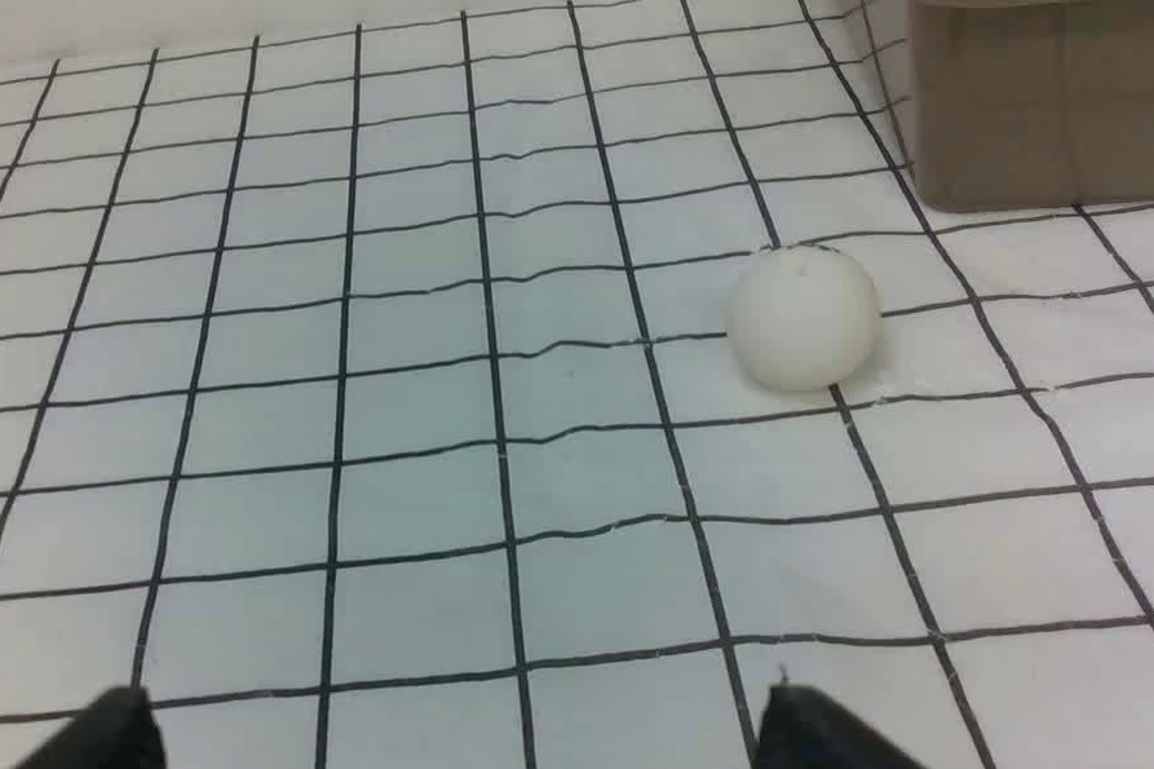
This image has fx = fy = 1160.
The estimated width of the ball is 0.040 m.
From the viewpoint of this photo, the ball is 0.311 m away.
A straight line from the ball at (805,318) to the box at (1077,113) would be 0.114 m long.
